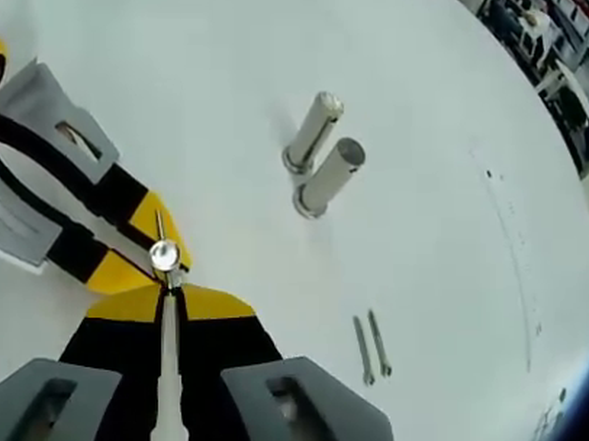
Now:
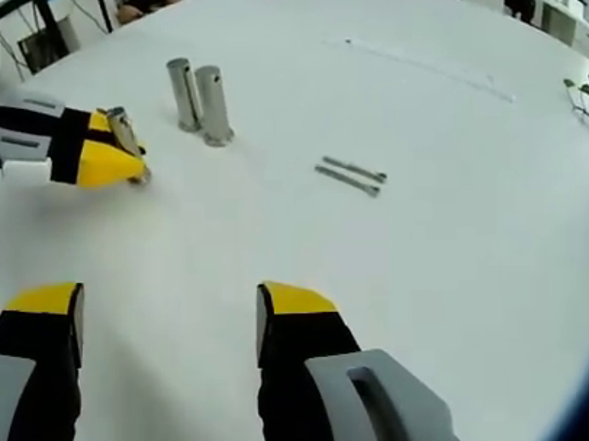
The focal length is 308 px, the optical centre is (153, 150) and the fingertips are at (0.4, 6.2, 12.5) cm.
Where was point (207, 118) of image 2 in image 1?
[315, 179]
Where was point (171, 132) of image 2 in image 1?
[271, 154]
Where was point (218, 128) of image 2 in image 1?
[316, 198]
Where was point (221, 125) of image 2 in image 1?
[320, 198]
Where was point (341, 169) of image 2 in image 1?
[371, 335]
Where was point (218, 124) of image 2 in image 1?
[319, 194]
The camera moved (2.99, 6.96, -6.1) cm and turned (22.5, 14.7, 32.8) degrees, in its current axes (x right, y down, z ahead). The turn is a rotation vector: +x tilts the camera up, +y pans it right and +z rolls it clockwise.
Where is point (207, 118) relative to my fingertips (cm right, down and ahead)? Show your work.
In image 1: (315, 179)
Lens distortion: noticeable, but triangulation still works here
Without the rotation = (315, 179) rotated by (-22.5, -14.7, -32.8) degrees = (257, 224)
Shift in y = 224 - 118 = 106 px
Pixels from centre = 224 - 150 = 74 px
Depth = (focal length * move down - pixels from centre * move ahead) / shift = (308 * 6.96 - 74 * (-6.1)) / 106 = (2143.68 - (-451.4)) / 106 = 2595.08 / 106 = 24.5 cm
Right of the camera = (x - centre x) * depth / focal length = (207 - 153) * 24.5 / 308 = 4.3 cm
Down from the camera = (y - centre y) * depth / focal length = (118 - 150) * 24.5 / 308 = -2.5 cm
Offset = (right, down, depth) - fingertips = (4.3, -2.5, 24.5) - (0.4, 6.2, 12.5) = (3.9, -8.7, 12.0) cm
Is that point where the fingertips would close? no
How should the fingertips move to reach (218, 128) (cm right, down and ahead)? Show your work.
In image 1: (316, 198)
Lens distortion: noticeable, but triangulation still works here
Without the rotation = (316, 198) rotated by (-22.5, -14.7, -32.8) degrees = (270, 239)
Shift in y = 239 - 128 = 111 px
Pixels from centre = 239 - 150 = 89 px
Depth = (focal length * move down - pixels from centre * move ahead) / shift = (308 * 6.96 - 89 * (-6.1)) / 111 = (2143.68 - (-542.9)) / 111 = 2686.58 / 111 = 24.2 cm
Right of the camera = (x - centre x) * depth / focal length = (218 - 153) * 24.2 / 308 = 5.1 cm
Down from the camera = (y - centre y) * depth / focal length = (128 - 150) * 24.2 / 308 = -1.7 cm
Offset = (right, down, depth) - fingertips = (5.1, -1.7, 24.2) - (0.4, 6.2, 12.5) = (4.7, -7.9, 11.7) cm
Is that point where the fingertips would close? no
